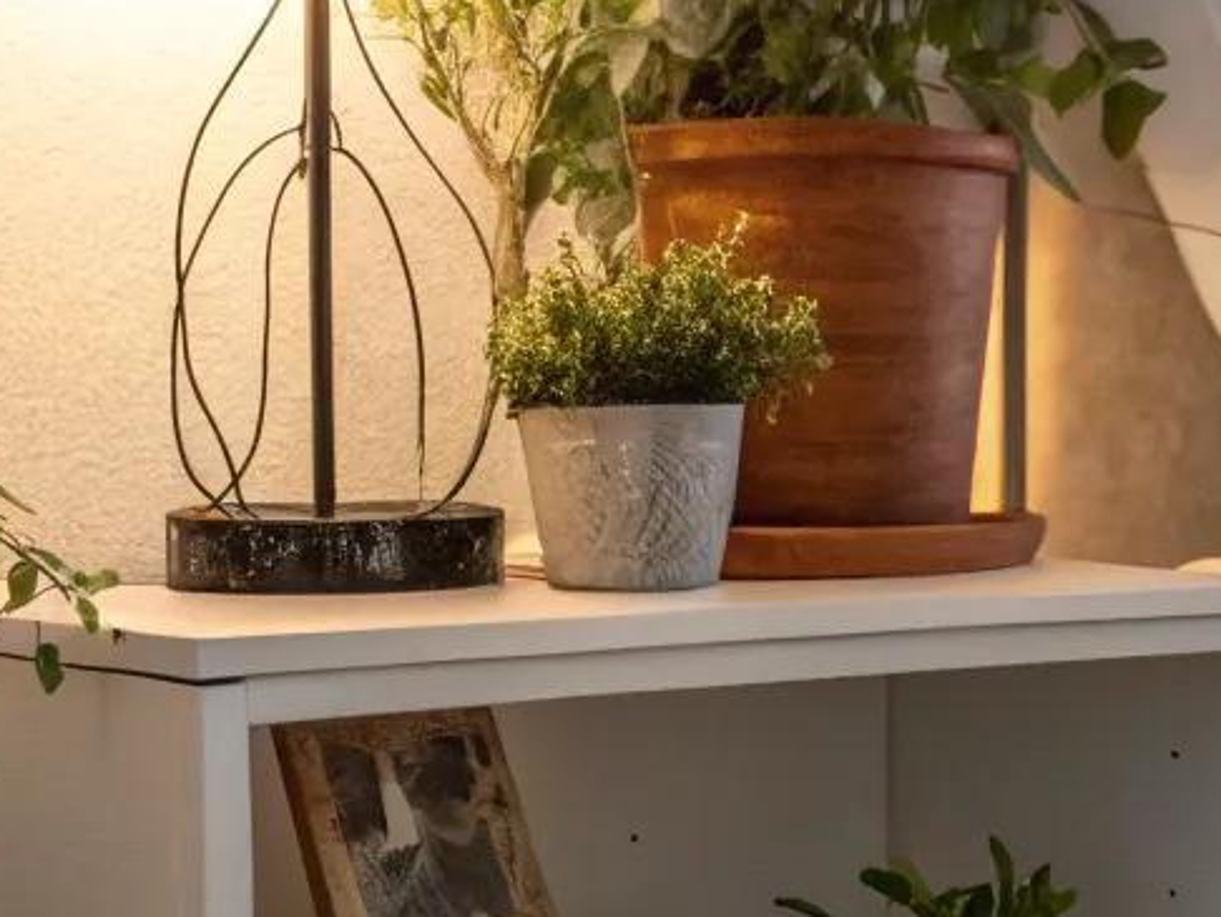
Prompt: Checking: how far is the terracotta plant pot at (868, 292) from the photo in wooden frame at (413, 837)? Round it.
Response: 0.3 meters

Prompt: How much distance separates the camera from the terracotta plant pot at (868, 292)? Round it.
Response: 1.8 meters

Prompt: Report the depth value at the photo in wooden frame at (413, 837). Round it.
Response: 1.7 meters

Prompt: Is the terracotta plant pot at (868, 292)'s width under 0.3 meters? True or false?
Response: true

